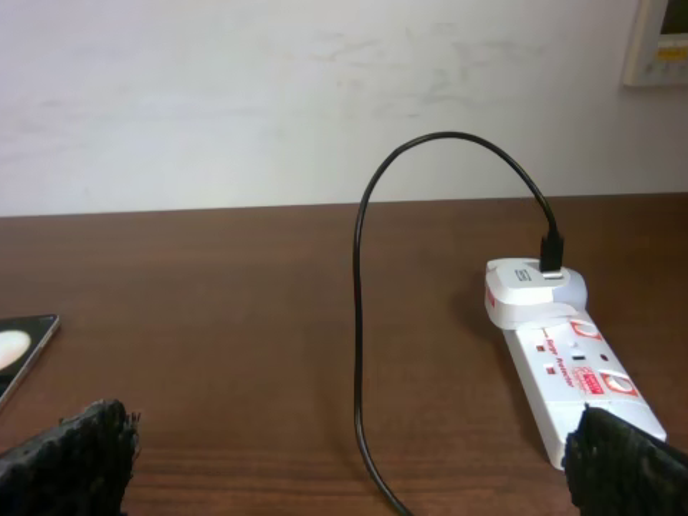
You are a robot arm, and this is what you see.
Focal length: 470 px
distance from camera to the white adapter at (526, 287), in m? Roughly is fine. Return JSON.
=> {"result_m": 0.35}
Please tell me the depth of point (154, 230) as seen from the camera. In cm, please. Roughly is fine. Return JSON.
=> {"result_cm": 60}
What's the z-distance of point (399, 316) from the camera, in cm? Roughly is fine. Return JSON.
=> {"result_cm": 42}
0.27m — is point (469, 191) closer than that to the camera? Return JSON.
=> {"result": false}
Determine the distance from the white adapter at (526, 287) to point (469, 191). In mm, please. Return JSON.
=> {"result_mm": 304}
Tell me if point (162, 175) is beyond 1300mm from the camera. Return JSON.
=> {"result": false}
